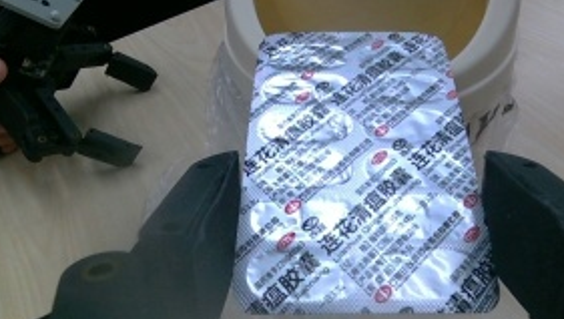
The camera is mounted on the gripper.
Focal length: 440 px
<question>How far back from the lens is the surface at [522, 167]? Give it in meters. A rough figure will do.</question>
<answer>0.08 meters</answer>
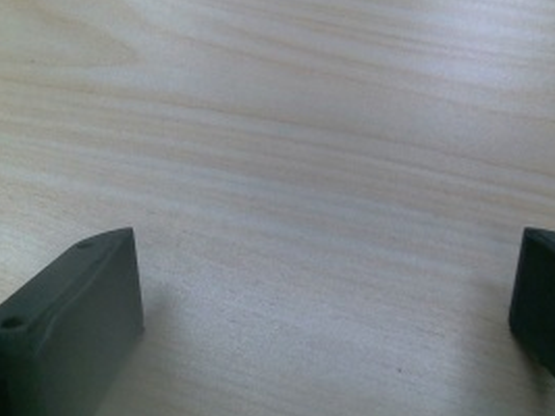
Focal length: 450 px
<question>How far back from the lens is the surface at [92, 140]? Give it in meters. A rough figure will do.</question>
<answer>0.13 meters</answer>
